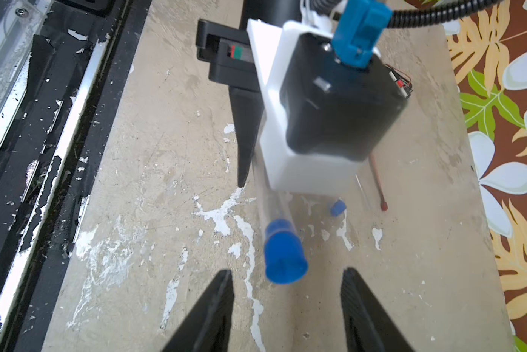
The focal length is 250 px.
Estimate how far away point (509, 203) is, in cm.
53.2
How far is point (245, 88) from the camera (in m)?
0.144
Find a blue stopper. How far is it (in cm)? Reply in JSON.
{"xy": [286, 265], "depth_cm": 9.6}
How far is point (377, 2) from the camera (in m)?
0.070
